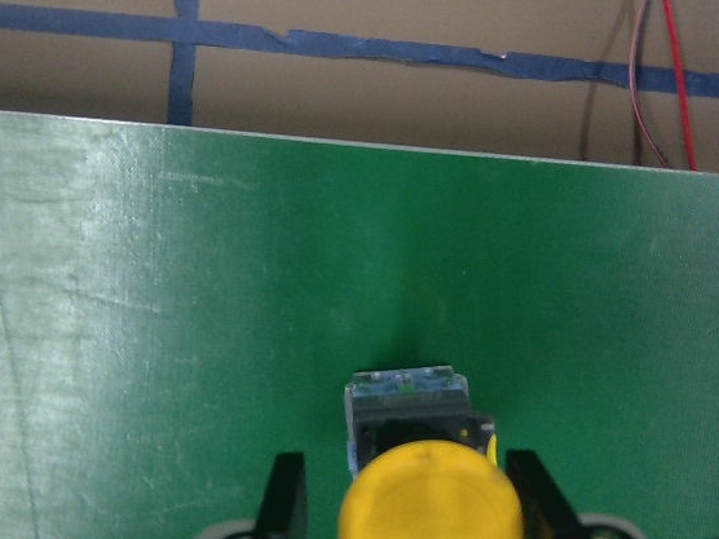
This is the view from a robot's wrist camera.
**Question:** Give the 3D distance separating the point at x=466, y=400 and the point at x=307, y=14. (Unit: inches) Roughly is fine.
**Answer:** ~6 in

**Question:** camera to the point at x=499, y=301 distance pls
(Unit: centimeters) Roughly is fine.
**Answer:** ~19 cm

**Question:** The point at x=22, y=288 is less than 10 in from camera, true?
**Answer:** yes

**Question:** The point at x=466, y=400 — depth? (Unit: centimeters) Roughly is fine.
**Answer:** ~18 cm

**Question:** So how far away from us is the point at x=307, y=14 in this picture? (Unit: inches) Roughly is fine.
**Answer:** ~10 in

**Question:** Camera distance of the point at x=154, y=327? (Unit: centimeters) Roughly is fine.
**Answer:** ~19 cm

